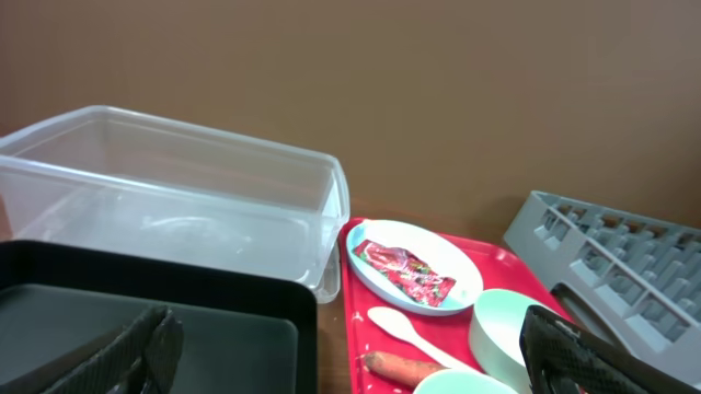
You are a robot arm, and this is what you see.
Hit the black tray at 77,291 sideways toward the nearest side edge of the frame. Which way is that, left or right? left
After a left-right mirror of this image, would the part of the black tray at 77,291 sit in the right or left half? right
